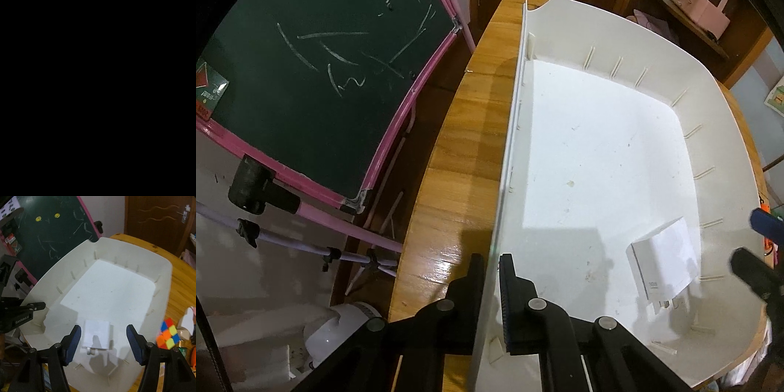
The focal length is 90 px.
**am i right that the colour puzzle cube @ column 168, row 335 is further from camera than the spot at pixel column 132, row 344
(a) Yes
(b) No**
a

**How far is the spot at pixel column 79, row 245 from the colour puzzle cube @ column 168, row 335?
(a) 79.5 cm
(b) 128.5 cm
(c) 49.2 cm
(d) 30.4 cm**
d

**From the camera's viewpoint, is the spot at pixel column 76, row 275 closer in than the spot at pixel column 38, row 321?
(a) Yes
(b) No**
b

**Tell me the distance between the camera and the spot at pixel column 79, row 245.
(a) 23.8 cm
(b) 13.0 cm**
a

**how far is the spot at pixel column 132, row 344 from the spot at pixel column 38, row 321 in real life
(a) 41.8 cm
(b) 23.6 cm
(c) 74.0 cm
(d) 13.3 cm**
b

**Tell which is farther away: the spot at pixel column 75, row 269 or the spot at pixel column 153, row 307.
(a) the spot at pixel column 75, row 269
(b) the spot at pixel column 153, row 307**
a

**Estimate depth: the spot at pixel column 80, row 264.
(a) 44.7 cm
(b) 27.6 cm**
b

